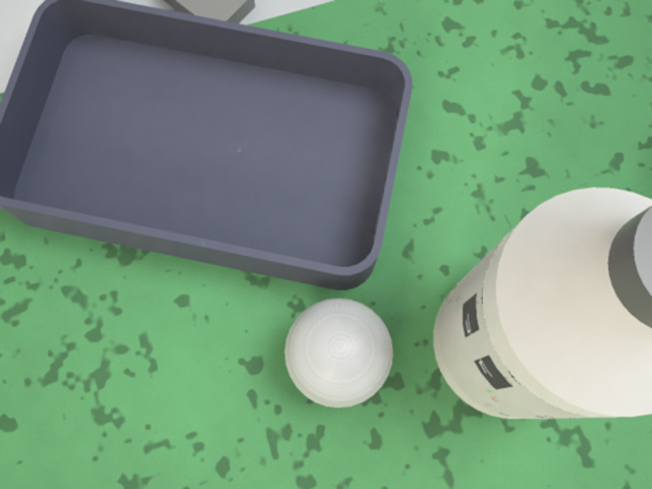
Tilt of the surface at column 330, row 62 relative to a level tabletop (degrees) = 90
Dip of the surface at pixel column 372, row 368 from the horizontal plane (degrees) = 43
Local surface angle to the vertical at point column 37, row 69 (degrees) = 0
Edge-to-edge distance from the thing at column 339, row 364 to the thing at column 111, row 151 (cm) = 0.8
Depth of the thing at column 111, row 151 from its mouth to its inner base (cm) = 2.8
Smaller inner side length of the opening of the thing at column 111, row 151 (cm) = 9.5
